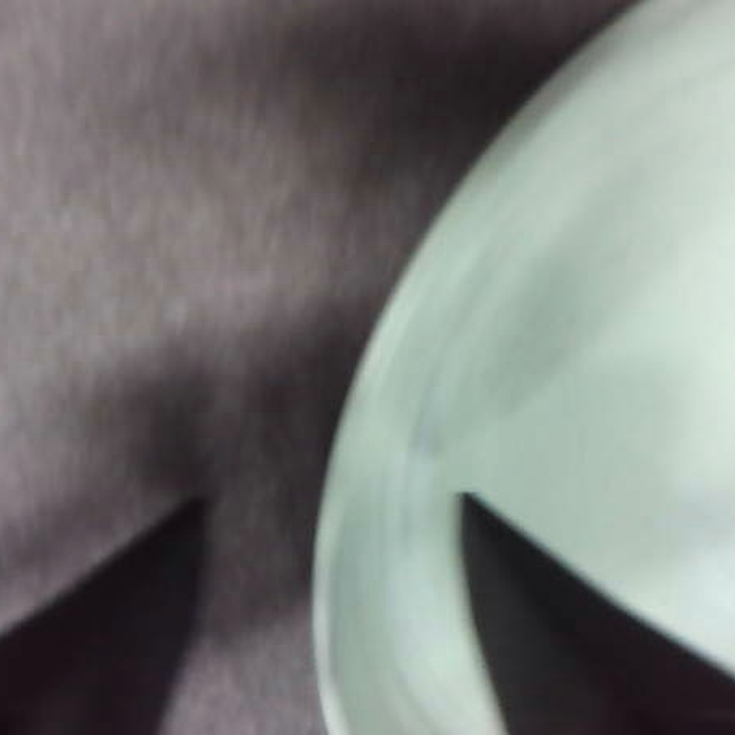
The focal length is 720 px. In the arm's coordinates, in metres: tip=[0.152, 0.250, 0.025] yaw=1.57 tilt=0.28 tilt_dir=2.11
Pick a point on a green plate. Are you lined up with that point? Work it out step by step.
Green plate: pixel (608, 365)
Where the gripper would land: (336, 520)
Gap right in the image: about 0.052 m
Gap up in the image: about 0.024 m
Image right, in the arm's axes = (cos(yaw), sin(yaw)) = (cos(1.57), sin(1.57)) = (0.001, 1.000)
Image up, in the arm's axes = (-sin(yaw), cos(yaw)) = (-1.000, 0.001)
Move = gap right * image right + gap up * image up = 0.052 * (0.001, 1.000) + 0.024 * (-1.000, 0.001) = (-0.024, 0.052) m
New position = tip + move = (0.152, 0.250) + (-0.024, 0.052) = (0.128, 0.302) m
Distance to move = sqrt((-0.024)^2 + 0.052^2) = 0.057 m
Lined up (within 0.02 m)? 0.057 >= 0.02, so no
